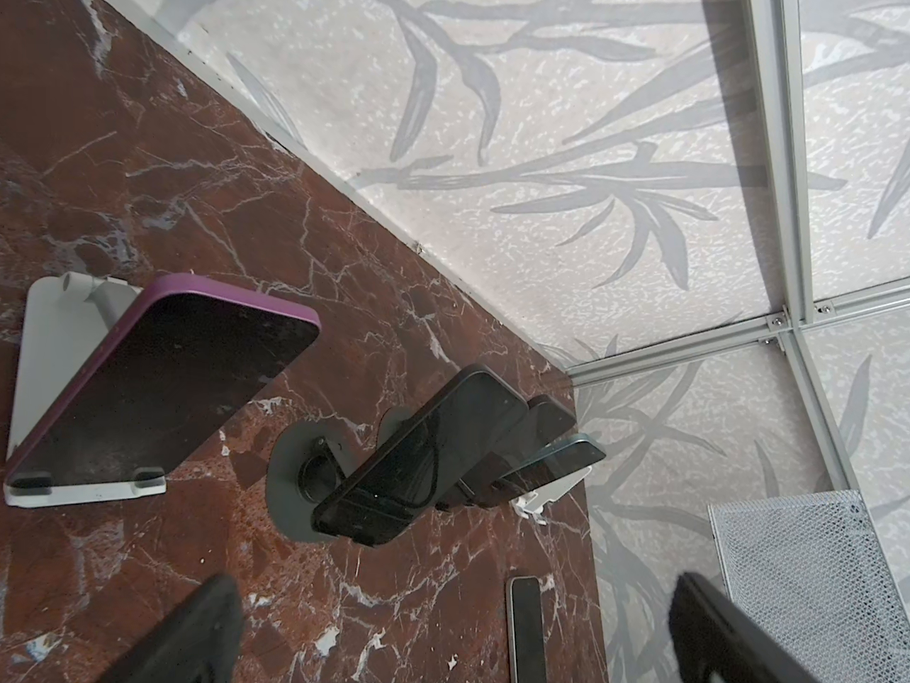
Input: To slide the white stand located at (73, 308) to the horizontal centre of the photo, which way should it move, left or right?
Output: right
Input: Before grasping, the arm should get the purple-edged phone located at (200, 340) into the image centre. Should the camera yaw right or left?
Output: left
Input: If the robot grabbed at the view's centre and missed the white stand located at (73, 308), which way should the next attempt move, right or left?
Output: left
